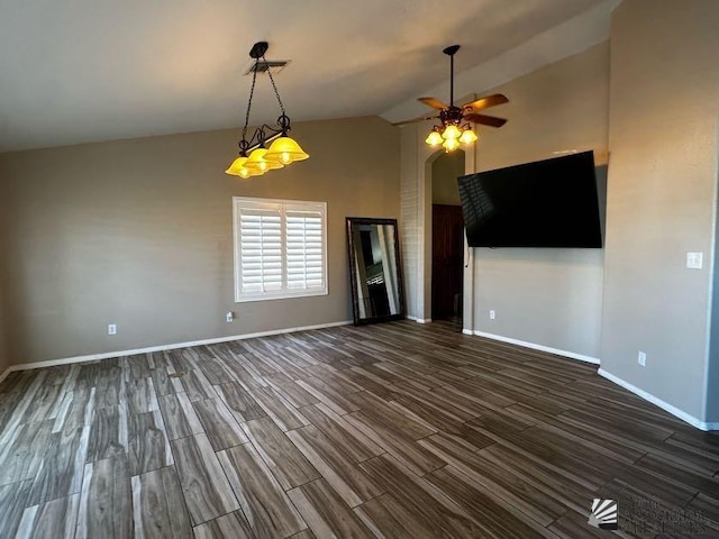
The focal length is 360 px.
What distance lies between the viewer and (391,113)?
6422mm

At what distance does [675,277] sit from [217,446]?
3.76 metres

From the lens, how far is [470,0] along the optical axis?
122 inches

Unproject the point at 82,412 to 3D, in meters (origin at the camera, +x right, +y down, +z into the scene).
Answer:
(-2.35, 1.21, 3.08)

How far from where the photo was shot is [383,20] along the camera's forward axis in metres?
3.13

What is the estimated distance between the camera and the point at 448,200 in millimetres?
7262

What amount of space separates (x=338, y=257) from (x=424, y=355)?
2.40 metres

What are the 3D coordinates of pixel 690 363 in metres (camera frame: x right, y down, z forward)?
(2.56, 0.73, 2.81)

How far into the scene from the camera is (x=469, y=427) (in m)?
2.77

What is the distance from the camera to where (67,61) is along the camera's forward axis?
2.39 meters

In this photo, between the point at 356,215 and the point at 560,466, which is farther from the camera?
the point at 356,215

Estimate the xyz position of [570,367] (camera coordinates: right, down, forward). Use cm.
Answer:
(237, 110, 409)

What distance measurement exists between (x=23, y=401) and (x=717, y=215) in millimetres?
5912

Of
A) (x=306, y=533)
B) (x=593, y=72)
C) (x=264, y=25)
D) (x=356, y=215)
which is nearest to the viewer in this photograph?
(x=306, y=533)

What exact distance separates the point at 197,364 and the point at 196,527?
2.75 metres

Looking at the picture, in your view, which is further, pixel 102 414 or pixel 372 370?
pixel 372 370

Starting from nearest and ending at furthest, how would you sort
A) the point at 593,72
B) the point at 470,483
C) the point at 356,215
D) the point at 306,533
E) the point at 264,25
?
the point at 306,533 → the point at 470,483 → the point at 264,25 → the point at 593,72 → the point at 356,215

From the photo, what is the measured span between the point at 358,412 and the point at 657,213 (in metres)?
3.06

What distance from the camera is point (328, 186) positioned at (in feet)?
19.9

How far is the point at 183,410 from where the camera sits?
3.10 metres

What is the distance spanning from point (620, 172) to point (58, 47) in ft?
15.0

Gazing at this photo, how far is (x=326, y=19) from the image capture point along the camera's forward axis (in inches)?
111

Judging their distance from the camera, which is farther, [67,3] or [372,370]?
[372,370]
